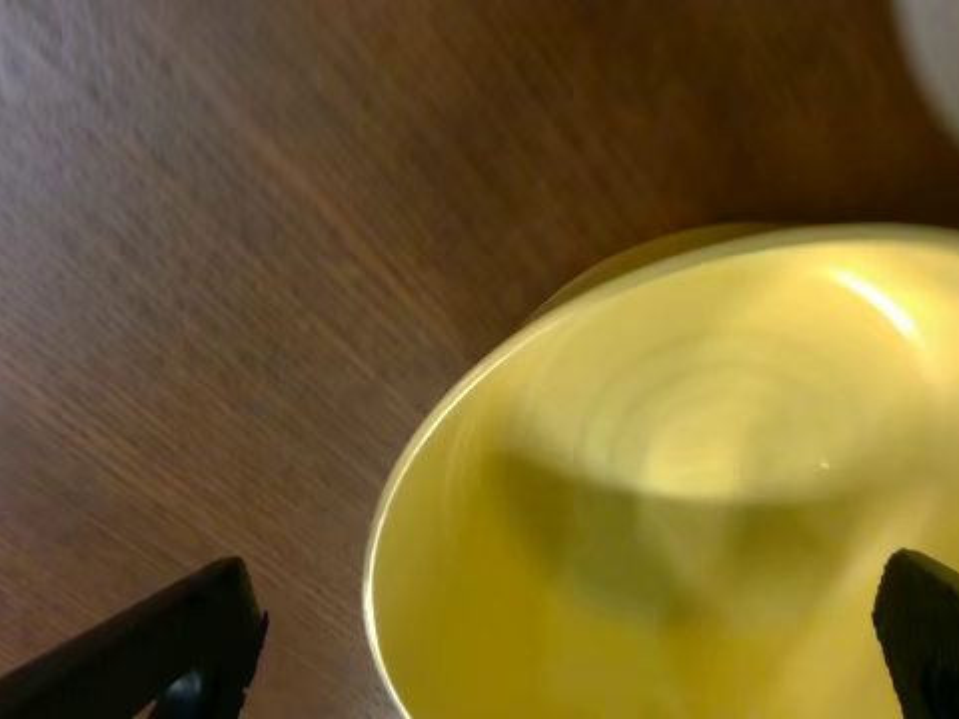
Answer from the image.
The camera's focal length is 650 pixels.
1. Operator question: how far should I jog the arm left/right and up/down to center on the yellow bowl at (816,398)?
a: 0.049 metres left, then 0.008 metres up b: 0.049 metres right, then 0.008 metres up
b
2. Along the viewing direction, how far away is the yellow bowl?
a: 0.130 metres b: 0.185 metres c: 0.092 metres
a
